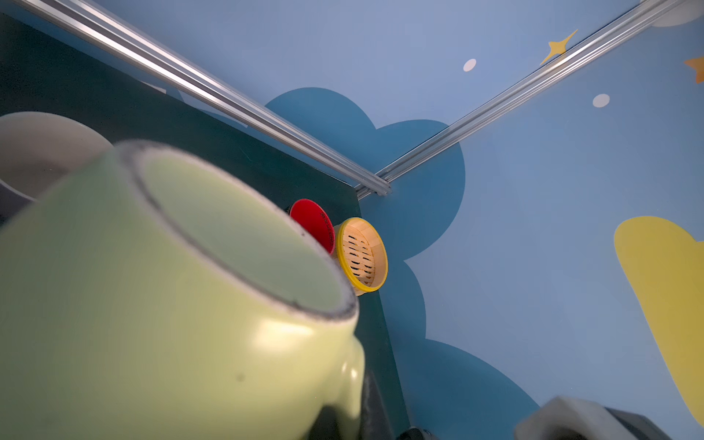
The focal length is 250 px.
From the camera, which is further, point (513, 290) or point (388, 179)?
point (388, 179)

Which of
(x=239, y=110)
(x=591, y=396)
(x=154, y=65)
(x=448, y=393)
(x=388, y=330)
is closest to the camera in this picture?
(x=154, y=65)

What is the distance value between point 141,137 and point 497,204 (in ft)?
2.244

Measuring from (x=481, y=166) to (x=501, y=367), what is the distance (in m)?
0.437

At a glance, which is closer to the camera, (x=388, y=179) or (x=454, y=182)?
(x=454, y=182)

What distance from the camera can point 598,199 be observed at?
0.482 metres

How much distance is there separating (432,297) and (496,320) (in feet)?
0.488

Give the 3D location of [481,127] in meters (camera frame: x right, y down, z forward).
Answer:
(0.332, -0.256, 0.608)

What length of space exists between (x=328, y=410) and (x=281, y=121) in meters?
0.494

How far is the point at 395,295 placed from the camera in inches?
27.68

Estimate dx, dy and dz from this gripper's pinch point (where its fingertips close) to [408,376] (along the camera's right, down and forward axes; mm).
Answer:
(164, 296, 566)

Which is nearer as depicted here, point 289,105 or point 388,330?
point 289,105

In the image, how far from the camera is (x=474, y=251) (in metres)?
0.597

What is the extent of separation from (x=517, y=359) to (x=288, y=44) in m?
0.721

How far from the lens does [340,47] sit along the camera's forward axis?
404mm

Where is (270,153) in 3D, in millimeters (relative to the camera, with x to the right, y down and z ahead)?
(-167, -173, 536)

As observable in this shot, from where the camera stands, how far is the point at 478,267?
23.19 inches

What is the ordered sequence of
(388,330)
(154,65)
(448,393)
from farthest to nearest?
1. (388,330)
2. (448,393)
3. (154,65)

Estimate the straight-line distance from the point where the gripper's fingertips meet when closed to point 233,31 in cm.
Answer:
45.0

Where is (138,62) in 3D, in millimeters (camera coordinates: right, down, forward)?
(-271, -214, 319)

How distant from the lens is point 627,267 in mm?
453

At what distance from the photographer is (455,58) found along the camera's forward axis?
466mm

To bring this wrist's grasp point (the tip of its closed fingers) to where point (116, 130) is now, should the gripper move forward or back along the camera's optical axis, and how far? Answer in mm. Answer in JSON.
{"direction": "forward", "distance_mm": 233}

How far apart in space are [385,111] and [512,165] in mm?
314

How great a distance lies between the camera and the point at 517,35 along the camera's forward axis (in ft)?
1.474

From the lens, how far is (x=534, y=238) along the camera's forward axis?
0.533 meters

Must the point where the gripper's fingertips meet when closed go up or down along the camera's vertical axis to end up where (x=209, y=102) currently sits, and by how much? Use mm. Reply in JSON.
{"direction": "up", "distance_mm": 251}
